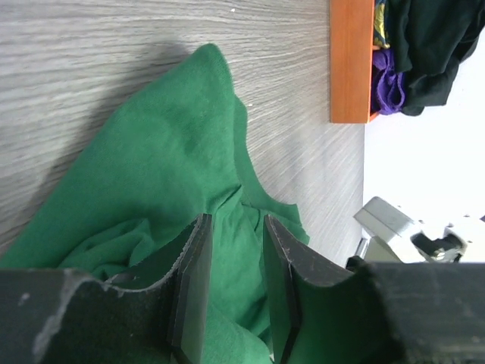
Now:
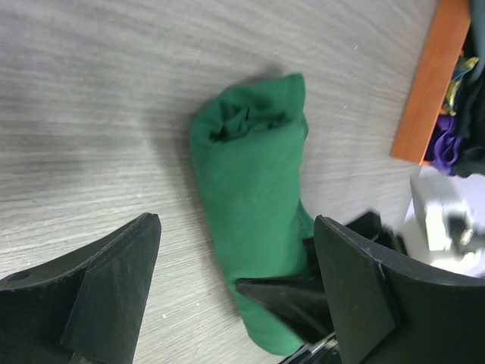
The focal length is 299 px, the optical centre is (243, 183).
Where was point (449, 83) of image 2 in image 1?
[373, 10]
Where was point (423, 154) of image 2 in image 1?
[368, 109]
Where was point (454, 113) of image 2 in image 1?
[388, 45]
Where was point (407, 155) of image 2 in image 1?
[350, 116]
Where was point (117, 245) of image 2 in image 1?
on the gripper
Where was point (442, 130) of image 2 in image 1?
[381, 69]
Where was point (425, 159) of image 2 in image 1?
[371, 112]
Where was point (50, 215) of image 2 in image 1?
out of view
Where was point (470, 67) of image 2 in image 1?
out of view
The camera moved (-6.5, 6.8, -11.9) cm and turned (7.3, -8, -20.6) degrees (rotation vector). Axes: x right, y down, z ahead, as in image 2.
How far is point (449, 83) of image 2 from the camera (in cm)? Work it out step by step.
Match in image 1: (373, 10)
Lens distortion: small
Without the rotation = (373, 10) rotated by (-7.3, 8, 20.6) degrees = (466, 109)
Shift in y = 109 - 83 = 26 px
Pixels from centre = 109 - 183 = -74 px
Depth = (focal length * move down - pixels from centre * move ahead) / shift = (299 * 6.8 - (-74) * (-11.9)) / 26 = (2033.2 - 880.6) / 26 = 1152.6 / 26 = 44.3 cm
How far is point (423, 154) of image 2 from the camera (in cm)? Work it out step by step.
Match in image 1: (368, 109)
Lens distortion: small
Without the rotation = (368, 109) rotated by (-7.3, 8, 20.6) degrees = (430, 203)
Shift in y = 203 - 154 = 49 px
Pixels from centre = 203 - 183 = 20 px
Depth = (focal length * move down - pixels from centre * move ahead) / shift = (299 * 6.8 - 20 * (-11.9)) / 49 = (2033.2 - (-238)) / 49 = 2271.2 / 49 = 46.4 cm
